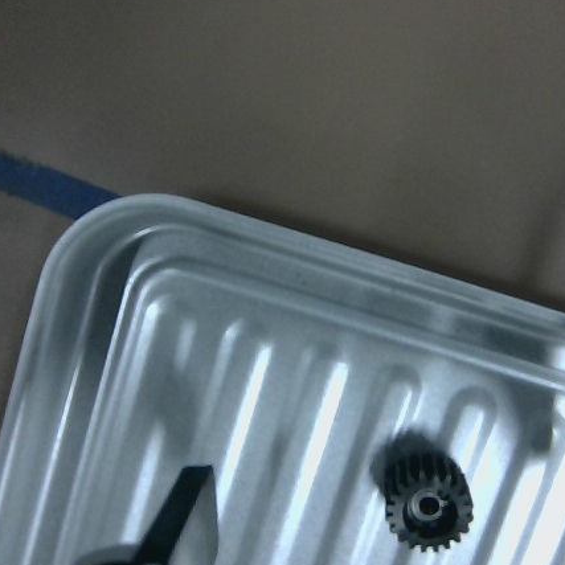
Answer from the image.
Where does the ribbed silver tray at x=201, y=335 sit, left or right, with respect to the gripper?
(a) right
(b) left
b
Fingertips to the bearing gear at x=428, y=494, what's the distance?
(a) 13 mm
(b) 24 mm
a
